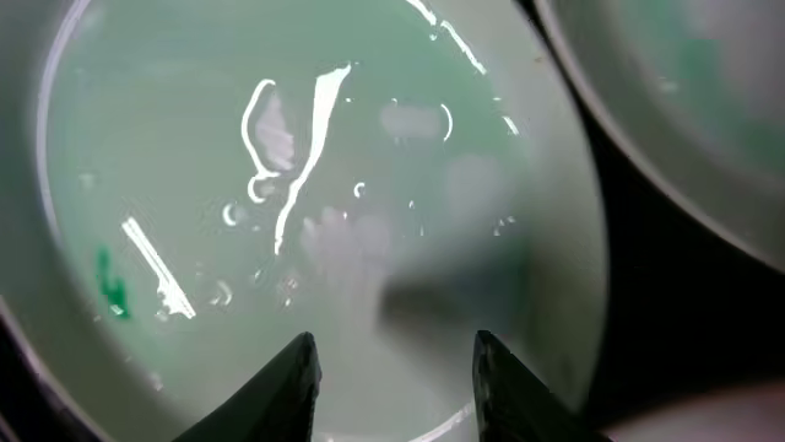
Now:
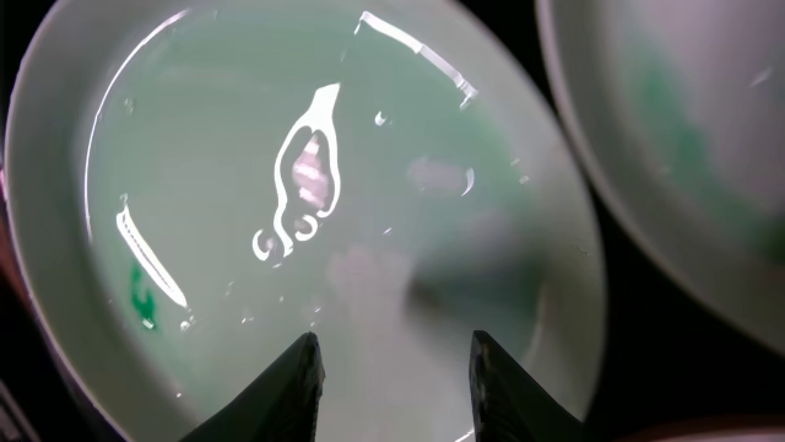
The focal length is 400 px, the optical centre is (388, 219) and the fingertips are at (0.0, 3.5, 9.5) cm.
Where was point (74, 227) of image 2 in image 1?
[36, 216]
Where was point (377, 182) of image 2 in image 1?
[349, 137]
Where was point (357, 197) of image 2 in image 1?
[329, 155]
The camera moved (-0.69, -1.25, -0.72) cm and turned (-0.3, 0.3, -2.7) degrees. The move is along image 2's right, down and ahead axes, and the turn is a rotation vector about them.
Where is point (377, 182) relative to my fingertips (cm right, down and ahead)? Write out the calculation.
Same point in image 1: (349, 137)
Lens distortion: small
Corrected for the turn = (349, 137) rotated by (0.3, -0.3, 2.7) degrees = (351, 133)
Disparity in y = 133 - 182 = -49 px
Pixels from centre = 133 - 219 = -86 px
Depth = (focal length * move down - pixels from centre * move ahead) / disparity = (400 * (-1.25) - (-86) * (-0.72)) / (-49) = (-500 - 61.92) / (-49) = -561.92 / (-49) = 11.5 cm
Right of the camera = (x - centre x) * depth / focal length = (377 - 388) * 11.5 / 400 = -0.3 cm
Down from the camera = (y - centre y) * depth / focal length = (182 - 219) * 11.5 / 400 = -1.1 cm
From the fingertips = (right, down, depth) - fingertips = (-0.3, -1.1, 11.5) - (0.0, 3.5, 9.5) = (-0.3, -4.6, 2.0) cm
Between the fingers? no
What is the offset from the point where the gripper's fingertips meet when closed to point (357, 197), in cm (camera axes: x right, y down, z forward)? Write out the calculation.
Same point in image 1: (329, 155)
Lens distortion: small
Corrected for the turn = (329, 155) rotated by (0.3, -0.3, 2.7) degrees = (330, 150)
Disparity in y = 150 - 197 = -47 px
Pixels from centre = 150 - 219 = -69 px
Depth = (focal length * move down - pixels from centre * move ahead) / disparity = (400 * (-1.25) - (-69) * (-0.72)) / (-47) = (-500 - 49.68) / (-47) = -549.68 / (-47) = 11.7 cm
Right of the camera = (x - centre x) * depth / focal length = (357 - 388) * 11.7 / 400 = -0.9 cm
Down from the camera = (y - centre y) * depth / focal length = (197 - 219) * 11.7 / 400 = -0.6 cm
From the fingertips = (right, down, depth) - fingertips = (-0.9, -0.6, 11.7) - (0.0, 3.5, 9.5) = (-0.9, -4.1, 2.2) cm
Between the fingers? no
